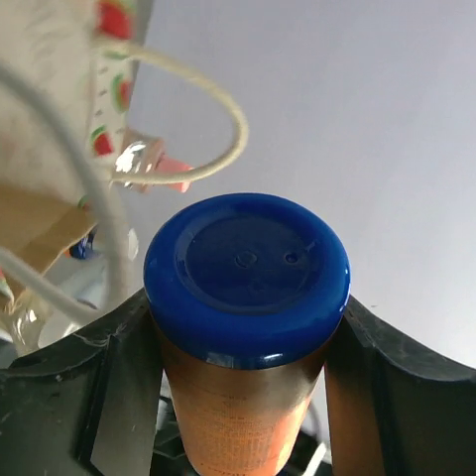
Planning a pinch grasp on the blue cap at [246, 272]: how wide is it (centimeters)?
~5 cm.

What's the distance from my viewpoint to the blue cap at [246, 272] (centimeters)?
~10 cm.

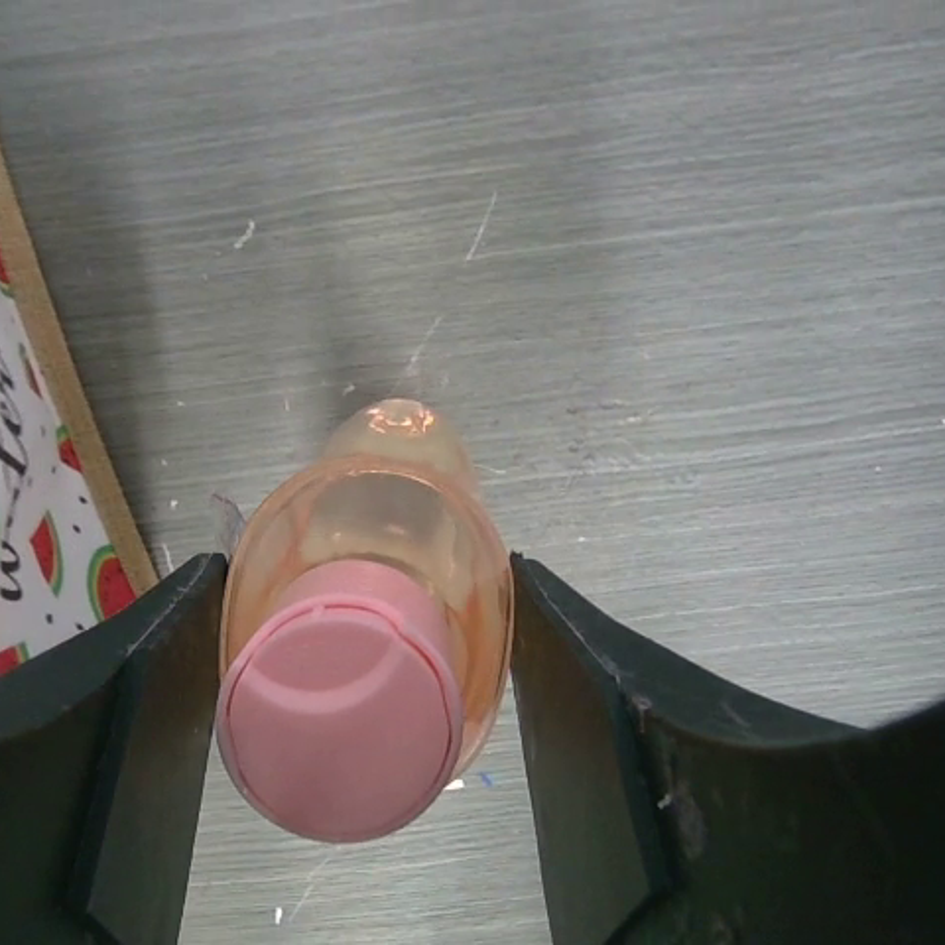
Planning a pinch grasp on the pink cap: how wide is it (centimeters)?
~3 cm.

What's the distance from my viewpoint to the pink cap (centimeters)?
~10 cm.

